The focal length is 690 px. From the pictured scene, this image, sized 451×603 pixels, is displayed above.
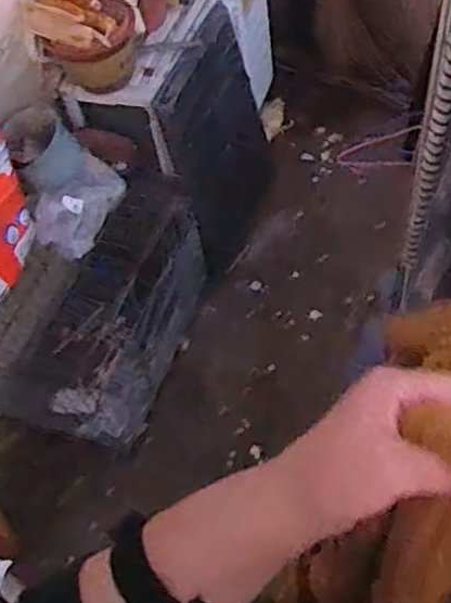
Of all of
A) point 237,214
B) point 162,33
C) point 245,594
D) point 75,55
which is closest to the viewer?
point 245,594

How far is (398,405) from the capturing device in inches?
13.38

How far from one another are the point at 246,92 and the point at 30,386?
0.909 meters

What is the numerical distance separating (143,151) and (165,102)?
0.383 ft

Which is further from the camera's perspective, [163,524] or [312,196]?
[312,196]

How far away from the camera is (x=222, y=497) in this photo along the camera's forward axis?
0.368 metres

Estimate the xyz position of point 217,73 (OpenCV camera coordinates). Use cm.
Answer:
(-1.9, -53.8, 159.9)

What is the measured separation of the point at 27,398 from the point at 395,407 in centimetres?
151.4

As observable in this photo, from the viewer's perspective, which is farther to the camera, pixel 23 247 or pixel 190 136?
pixel 190 136

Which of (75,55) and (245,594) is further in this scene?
(75,55)

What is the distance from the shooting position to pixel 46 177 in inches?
56.02

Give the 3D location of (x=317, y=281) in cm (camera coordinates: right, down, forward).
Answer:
(24.4, -5.5, 183.2)

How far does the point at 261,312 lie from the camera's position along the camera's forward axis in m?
1.817

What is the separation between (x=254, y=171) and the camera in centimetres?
184.6

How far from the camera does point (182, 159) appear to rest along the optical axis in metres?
1.560

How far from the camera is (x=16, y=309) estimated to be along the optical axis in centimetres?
158.9

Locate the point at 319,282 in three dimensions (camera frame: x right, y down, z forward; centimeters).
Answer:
(25.0, -5.2, 183.5)

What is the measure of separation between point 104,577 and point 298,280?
1490 mm

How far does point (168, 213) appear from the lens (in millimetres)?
1544

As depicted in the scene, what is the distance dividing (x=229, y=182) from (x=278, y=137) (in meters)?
0.449

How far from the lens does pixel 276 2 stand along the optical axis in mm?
2103

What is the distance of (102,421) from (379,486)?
137.0 cm

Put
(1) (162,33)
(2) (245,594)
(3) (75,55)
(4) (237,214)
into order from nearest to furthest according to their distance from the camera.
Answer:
(2) (245,594)
(3) (75,55)
(1) (162,33)
(4) (237,214)
